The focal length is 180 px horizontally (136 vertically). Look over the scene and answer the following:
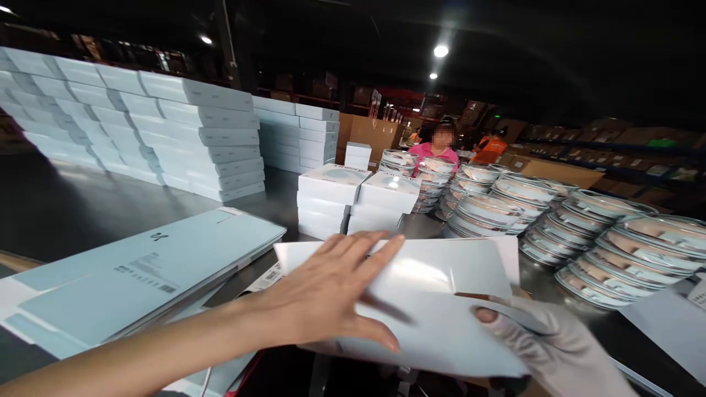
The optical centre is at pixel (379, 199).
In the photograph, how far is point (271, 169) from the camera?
3.742ft

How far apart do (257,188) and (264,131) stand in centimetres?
49.5

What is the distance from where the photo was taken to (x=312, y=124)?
34.25 inches

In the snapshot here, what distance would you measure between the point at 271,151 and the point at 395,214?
40.28 inches

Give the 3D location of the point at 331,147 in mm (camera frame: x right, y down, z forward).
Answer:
(-275, -400, 1008)

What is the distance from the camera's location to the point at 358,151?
982 millimetres

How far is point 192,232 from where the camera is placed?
0.39 metres

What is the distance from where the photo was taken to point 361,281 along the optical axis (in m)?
0.16

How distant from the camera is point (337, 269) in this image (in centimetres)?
16.7

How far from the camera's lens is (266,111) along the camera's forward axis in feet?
2.87

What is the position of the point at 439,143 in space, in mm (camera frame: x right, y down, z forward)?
(414, -513, 1206)

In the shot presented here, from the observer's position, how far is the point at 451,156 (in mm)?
1381

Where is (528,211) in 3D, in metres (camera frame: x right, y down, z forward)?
(0.455, 0.045, 0.532)

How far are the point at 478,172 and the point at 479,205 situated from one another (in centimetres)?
26.9

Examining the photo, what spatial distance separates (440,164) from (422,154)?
74.8cm

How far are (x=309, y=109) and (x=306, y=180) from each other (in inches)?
26.76

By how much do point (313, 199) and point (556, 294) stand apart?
85.7 cm

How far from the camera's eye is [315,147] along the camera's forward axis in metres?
0.96
